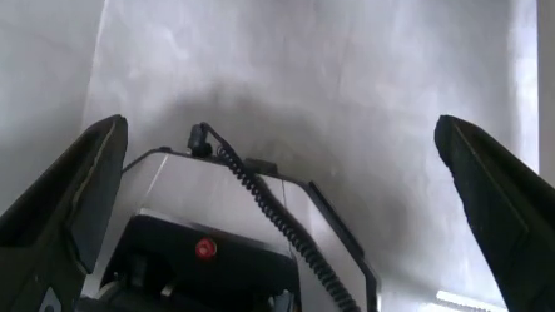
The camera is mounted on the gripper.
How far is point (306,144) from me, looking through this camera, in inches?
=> approx. 30.6 in
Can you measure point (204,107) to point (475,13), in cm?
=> approx. 52.4 cm
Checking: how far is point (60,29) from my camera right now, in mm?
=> approx. 791 mm
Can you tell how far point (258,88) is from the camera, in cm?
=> approx. 80.2 cm
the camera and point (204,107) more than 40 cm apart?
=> yes
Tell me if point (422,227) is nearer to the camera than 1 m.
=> yes
